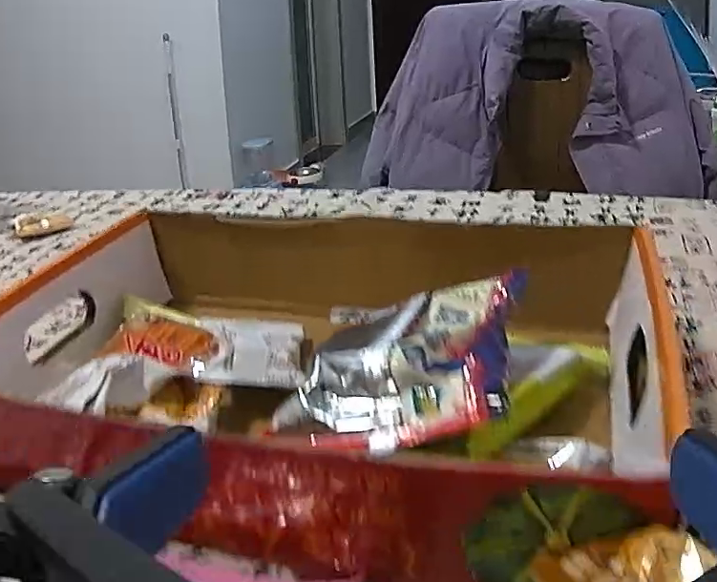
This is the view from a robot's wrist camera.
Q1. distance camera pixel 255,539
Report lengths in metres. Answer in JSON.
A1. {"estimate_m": 0.248}

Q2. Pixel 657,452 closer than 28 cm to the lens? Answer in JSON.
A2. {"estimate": true}

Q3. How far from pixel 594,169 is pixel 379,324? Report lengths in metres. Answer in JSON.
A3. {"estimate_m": 0.936}

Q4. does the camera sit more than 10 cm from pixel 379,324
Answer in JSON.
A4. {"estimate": true}

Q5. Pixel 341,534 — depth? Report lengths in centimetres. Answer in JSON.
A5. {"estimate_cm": 23.3}

